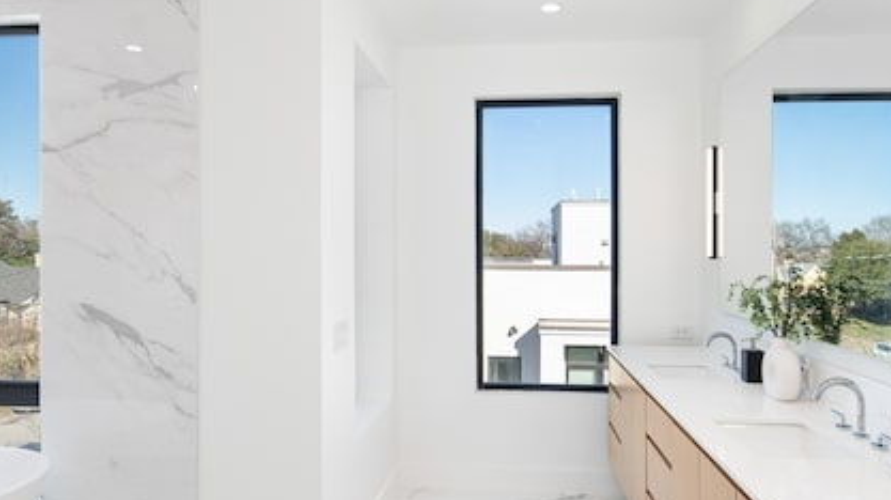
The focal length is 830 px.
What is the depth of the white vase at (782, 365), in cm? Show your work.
Opposite edges: (782, 338), (782, 402)
Actual size ~ 23.6 cm
Size in pixels = 402 - 338 = 64 px
Depth = focal length * actual size / size in pixels = 830 * 23.6 / 64 = 306.1 cm
